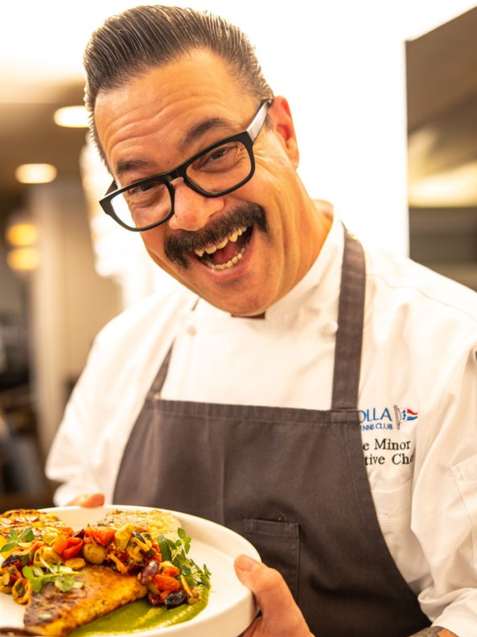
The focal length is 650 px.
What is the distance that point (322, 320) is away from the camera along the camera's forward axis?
87cm

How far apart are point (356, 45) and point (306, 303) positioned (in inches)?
14.4

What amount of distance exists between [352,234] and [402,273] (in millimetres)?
104

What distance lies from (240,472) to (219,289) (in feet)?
0.78

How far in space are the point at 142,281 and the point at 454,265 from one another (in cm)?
49

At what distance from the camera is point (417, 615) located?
0.82 m

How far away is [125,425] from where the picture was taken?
100cm

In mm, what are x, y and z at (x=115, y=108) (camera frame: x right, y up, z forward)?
(-142, 241, 755)

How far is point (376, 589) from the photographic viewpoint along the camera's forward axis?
808 millimetres

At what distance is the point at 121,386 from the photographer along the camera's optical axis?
3.36 ft

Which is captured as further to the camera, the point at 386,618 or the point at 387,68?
the point at 387,68

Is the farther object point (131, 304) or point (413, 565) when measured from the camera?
point (131, 304)

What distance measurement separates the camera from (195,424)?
0.89 m

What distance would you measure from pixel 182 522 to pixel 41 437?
0.36m

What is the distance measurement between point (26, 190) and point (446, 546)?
2.47 feet

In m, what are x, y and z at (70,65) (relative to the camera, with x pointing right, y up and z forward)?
(-0.22, 0.33, 0.87)

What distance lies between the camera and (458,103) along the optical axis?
1.05 metres

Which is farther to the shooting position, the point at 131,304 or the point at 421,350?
the point at 131,304

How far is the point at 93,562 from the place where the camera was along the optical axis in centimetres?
67

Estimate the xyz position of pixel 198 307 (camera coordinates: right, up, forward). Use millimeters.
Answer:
(-62, 16, 996)

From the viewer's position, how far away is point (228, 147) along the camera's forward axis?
752mm
